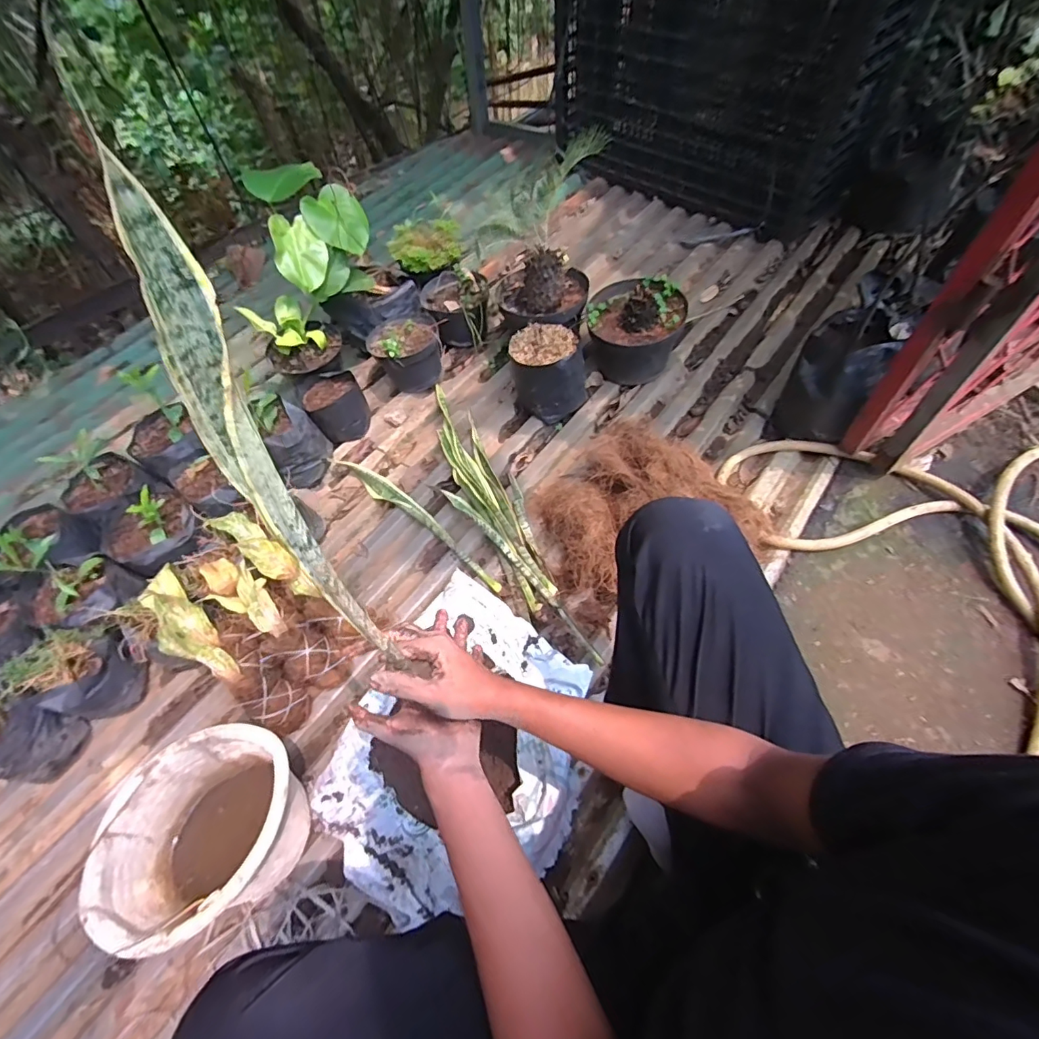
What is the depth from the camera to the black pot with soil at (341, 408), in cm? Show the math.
Edge pixels: (321, 377), (357, 440)
Physical span across the line of sight ≈ 16.9 cm
Apparent span = √((357 − 321)² + (440 − 377)²) = 73 px
Focal length ≈ 490 px
Depth = focal length × physical span / apparent span = 490 × 16.9 / 73 = 113.4 cm
